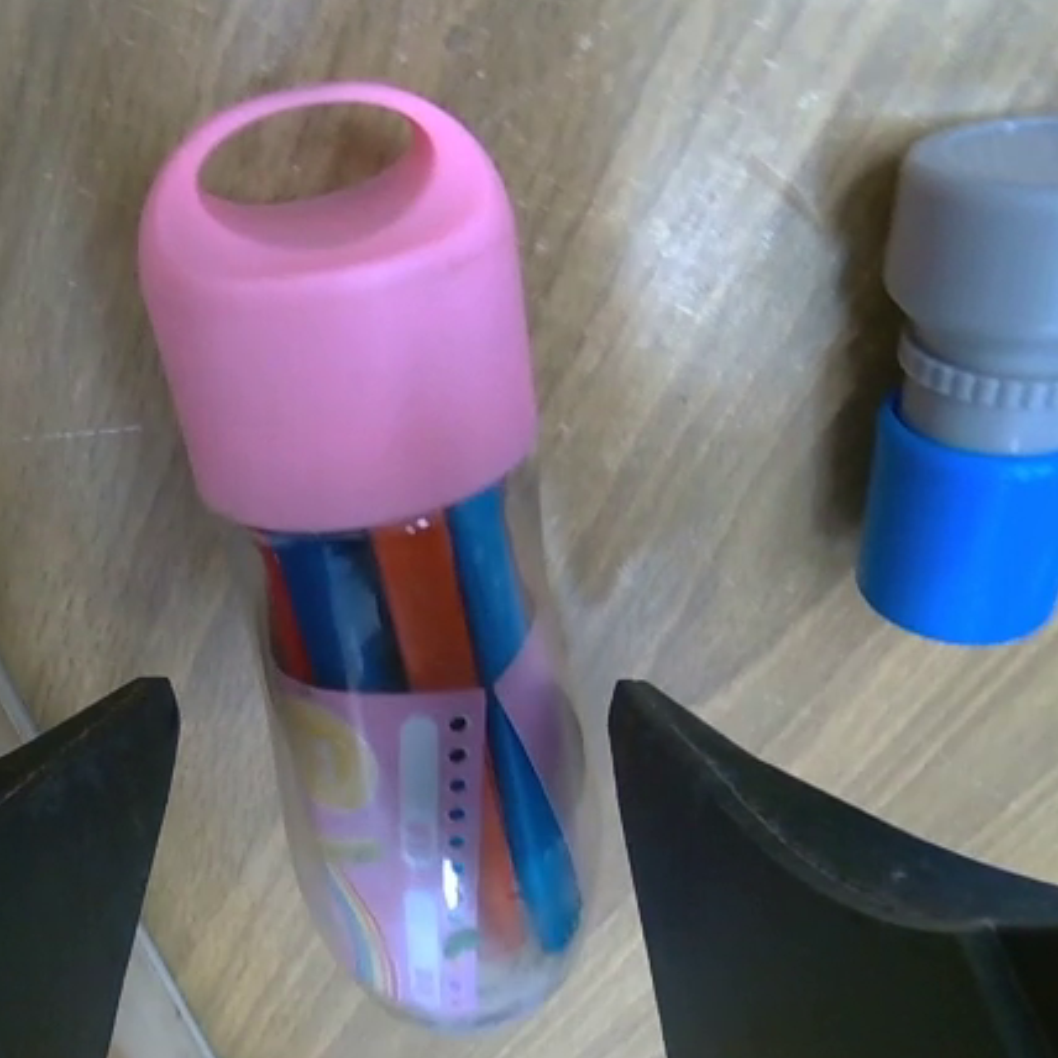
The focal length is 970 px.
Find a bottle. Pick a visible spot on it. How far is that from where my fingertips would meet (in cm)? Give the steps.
Where the fingertips would meet: pixel (390, 700), depth ≈ 14.9 cm
Bottle: pixel (339, 332), depth ≈ 9.4 cm
Ahead = object depth - fingertip depth = 9.4 - 14.9 = -5.5 cm
Right of the fingertips ≈ -0.3 cm
Down from the fingertips ≈ -4.3 cm
Straight-line distance = √(ahead² + right² + down²) = √((-5.5)² + (-0.3)² + (-4.3)²) = 7.0 cm
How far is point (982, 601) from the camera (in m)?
0.132
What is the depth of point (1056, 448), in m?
0.118
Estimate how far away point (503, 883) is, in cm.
13.8
